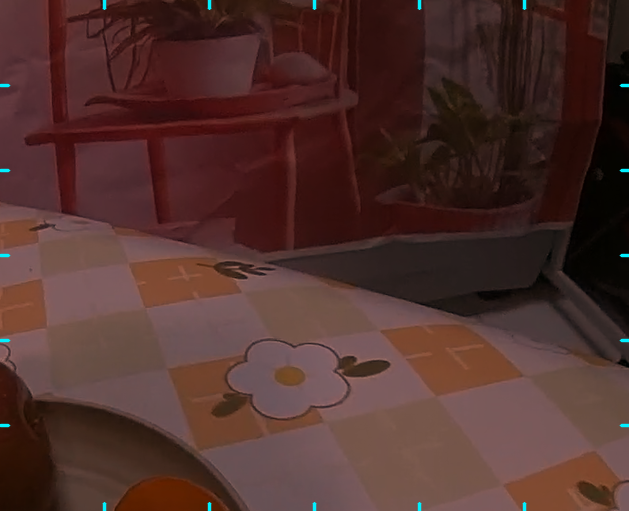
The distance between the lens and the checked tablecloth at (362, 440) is twenty-three centimetres.
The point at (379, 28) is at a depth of eighty-one centimetres.
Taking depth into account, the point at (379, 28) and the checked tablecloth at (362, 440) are seventy-one centimetres apart.
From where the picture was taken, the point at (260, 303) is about thirty-two centimetres away.
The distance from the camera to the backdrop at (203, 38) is seventy-three centimetres.
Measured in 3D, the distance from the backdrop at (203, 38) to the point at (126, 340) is fifty-six centimetres.
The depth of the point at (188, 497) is thirteen centimetres.
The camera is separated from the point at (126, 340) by twenty-eight centimetres.
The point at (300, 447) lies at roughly twenty-three centimetres from the camera.
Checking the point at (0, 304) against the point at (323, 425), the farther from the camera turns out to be the point at (0, 304).
